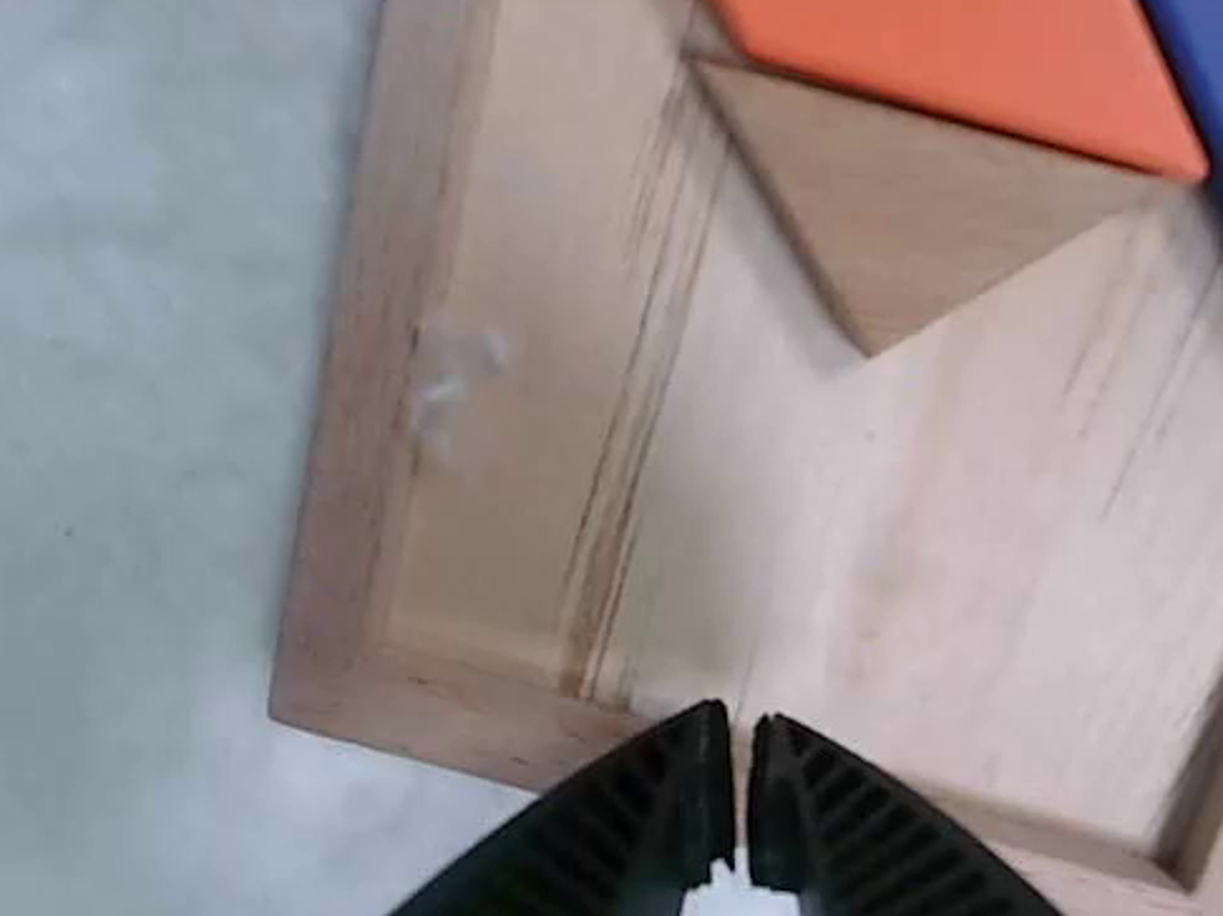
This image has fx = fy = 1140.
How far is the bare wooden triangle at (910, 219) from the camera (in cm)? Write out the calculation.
Physical size: about 2.6 cm
Edge pixels: (874, 353), (938, 122)
Apparent size = sqrt((938 - 874)^2 + (353 - 122)^2) = 240 px
Depth = focal length * physical size / apparent size = 1140 * 2.6 / 240 = 12.3 cm
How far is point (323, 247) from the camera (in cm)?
13.8
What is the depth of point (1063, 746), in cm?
14.8
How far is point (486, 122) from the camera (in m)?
0.131
